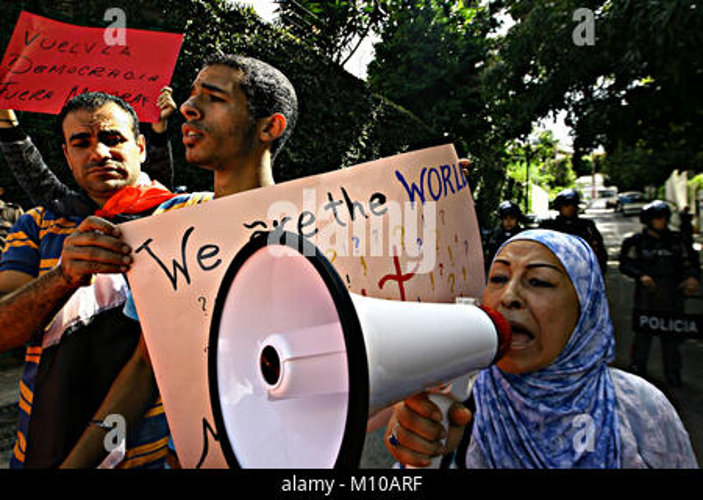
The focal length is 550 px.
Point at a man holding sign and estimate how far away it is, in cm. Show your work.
Position in the image: (238, 164)
Endpoints: (91, 464), (260, 61)
Size in the image = √((260 - 91)² + (464 - 61)²) = 437 px
Actual size ≈ 73.3 cm
Depth = focal length × actual size / size in the image = 550 × 73.3 / 437 = 92.3 cm
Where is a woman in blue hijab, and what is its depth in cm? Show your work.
Position in the image: (552, 377)
Endpoints: (530, 230), (564, 467)
Size in the image = √((564 - 530)² + (467 - 230)²) = 239 px
Actual size ≈ 39.0 cm
Depth = focal length × actual size / size in the image = 550 × 39.0 / 239 = 89.7 cm
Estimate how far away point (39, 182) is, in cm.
111.3
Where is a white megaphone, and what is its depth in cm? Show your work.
Position in the image: (324, 357)
Endpoints: (208, 369), (508, 335)
Size in the image = √((508 - 208)² + (369 - 335)²) = 302 px
Actual size ≈ 33.0 cm
Depth = focal length × actual size / size in the image = 550 × 33.0 / 302 = 60.1 cm
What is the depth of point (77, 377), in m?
0.765
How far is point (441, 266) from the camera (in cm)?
80.4
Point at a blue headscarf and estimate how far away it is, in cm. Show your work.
Position in the image: (558, 389)
Endpoints: (536, 464), (589, 249)
Size in the image = √((589 - 536)² + (464 - 249)²) = 221 px
Actual size ≈ 36.4 cm
Depth = focal length × actual size / size in the image = 550 × 36.4 / 221 = 90.6 cm
